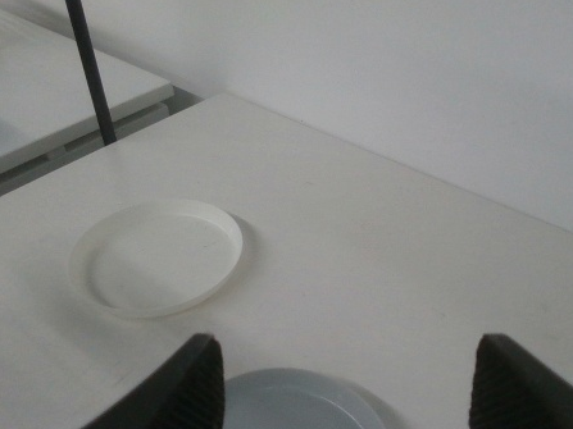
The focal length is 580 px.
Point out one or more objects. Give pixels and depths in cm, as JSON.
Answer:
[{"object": "dark pole", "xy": [90, 64], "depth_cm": 80.1}]

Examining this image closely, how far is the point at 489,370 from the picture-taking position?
0.106 meters

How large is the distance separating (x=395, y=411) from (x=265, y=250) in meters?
0.235

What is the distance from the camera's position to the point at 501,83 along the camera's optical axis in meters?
0.632

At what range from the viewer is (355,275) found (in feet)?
2.008

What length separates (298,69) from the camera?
84.2cm

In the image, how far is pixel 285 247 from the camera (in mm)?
652

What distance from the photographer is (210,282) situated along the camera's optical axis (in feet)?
2.007

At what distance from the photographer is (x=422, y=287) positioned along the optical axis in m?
0.596

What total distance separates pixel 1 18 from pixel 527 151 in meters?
1.106

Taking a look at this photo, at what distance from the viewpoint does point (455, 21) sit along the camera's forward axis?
635 mm

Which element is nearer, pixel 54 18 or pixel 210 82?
pixel 210 82

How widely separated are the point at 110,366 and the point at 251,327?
0.436 ft

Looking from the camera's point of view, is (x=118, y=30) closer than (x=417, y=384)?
No

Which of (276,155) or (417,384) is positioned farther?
(276,155)

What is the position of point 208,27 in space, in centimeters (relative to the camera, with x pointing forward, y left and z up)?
(93.3, 12.3, 29.7)

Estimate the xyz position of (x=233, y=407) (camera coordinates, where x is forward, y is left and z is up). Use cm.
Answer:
(49.7, 4.4, -16.4)

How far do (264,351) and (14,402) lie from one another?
22.0 cm
